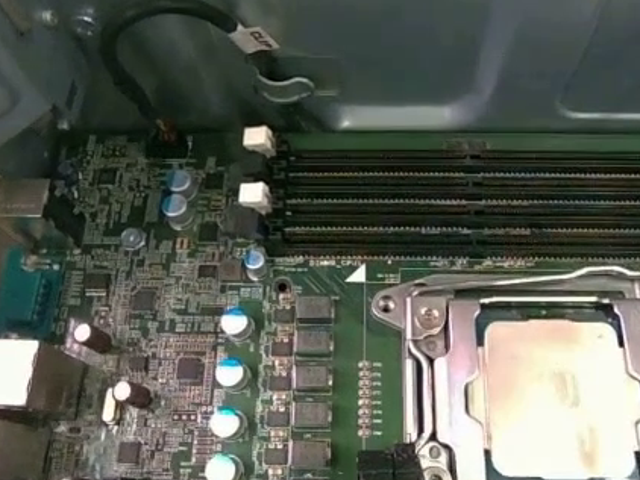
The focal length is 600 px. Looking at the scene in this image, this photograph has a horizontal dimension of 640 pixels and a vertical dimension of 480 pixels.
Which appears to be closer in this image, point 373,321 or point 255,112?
point 373,321

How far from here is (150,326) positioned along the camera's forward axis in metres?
0.19

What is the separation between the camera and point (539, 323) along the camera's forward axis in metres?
0.17

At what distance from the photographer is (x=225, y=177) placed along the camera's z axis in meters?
0.20

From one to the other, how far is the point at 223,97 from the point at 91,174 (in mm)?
54

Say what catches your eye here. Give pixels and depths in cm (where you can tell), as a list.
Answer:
- cpu cover (439,374): 16.9 cm
- thin wire lever (522,280)
- green motherboard (173,329): 18.5 cm

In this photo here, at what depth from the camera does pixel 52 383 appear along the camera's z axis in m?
0.17

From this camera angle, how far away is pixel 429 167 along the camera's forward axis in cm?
19.7

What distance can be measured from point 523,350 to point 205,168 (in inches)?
4.65

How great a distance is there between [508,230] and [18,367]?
0.473ft

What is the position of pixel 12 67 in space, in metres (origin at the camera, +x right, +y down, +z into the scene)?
(-0.072, -0.040, 0.144)

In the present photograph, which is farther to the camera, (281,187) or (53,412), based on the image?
(281,187)

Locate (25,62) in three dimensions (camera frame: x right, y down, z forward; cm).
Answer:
(-7.1, -4.3, 14.8)

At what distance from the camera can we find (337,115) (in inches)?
8.16

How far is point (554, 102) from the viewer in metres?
0.19

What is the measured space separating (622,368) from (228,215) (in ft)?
0.42

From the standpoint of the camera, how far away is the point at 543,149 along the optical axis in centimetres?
20.0
